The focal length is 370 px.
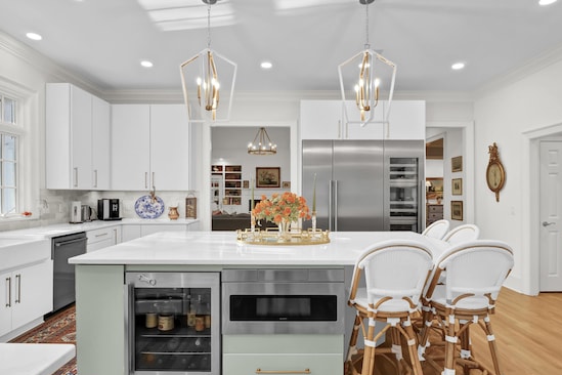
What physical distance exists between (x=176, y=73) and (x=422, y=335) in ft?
13.4

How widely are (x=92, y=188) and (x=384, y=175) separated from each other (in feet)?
12.8

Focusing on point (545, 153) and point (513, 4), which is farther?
point (545, 153)

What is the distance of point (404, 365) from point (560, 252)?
3.44 meters

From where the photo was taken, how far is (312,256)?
2174 mm

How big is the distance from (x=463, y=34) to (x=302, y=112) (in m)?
2.16

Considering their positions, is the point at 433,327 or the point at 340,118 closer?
the point at 433,327

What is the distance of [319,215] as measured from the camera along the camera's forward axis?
200 inches

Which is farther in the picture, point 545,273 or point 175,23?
point 545,273

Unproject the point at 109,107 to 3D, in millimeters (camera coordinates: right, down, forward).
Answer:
(-2400, -1119, 5155)

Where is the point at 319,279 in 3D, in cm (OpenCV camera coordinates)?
(23, 54, 215)

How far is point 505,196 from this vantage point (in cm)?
492

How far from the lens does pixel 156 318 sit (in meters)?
2.19

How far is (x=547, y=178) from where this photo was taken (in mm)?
4568

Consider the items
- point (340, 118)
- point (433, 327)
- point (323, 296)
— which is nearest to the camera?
point (323, 296)

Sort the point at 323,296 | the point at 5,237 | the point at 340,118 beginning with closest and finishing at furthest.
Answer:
the point at 323,296 < the point at 5,237 < the point at 340,118

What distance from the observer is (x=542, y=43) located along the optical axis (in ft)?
12.7

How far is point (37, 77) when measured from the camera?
4.16 m

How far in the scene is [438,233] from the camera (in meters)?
3.40

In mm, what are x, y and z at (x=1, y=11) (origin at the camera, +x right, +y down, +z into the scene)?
(-2408, -1511, 3191)

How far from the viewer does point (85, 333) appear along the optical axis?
2.13 metres

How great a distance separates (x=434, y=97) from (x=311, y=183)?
2368mm

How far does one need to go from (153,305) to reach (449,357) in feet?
5.65
